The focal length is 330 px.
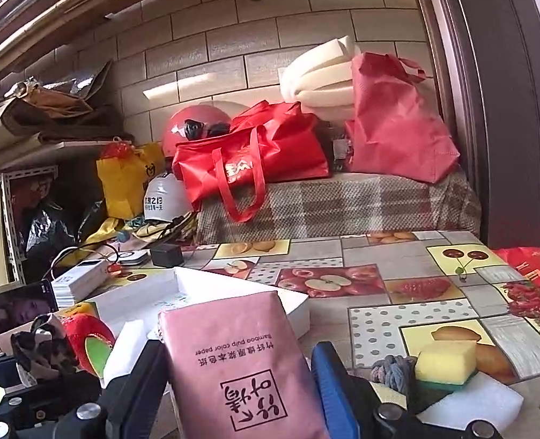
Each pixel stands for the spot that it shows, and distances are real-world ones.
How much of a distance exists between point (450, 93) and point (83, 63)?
4.884 ft

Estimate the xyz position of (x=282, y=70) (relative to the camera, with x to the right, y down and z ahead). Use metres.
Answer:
(0.055, -0.538, 1.106)

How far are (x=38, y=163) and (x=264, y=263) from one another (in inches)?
39.91

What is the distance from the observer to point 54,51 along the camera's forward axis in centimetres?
127.2

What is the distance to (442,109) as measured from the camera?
862mm

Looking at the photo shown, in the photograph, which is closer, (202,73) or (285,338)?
(285,338)

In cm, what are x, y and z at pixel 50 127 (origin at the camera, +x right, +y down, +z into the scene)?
(-67.2, -31.2, 84.4)

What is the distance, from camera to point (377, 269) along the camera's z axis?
0.509 metres

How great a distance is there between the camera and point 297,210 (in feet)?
2.732

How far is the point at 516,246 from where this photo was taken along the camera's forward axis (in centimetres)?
67.8

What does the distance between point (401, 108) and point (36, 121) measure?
1032mm

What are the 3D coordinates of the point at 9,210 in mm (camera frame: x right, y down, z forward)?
(-952, -69, 950)

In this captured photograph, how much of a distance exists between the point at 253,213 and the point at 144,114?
0.748 m

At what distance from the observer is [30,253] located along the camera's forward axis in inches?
38.86

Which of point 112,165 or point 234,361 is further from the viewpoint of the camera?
point 112,165

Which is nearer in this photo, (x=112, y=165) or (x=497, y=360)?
(x=497, y=360)

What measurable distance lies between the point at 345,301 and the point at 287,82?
26.88 inches

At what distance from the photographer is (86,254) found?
1.054 metres

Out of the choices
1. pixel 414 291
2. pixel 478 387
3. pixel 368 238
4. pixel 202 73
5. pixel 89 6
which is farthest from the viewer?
pixel 202 73

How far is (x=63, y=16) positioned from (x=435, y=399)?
137.3cm

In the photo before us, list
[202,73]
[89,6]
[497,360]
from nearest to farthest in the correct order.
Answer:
[497,360] < [89,6] < [202,73]

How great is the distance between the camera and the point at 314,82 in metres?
0.843

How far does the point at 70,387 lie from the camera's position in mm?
123
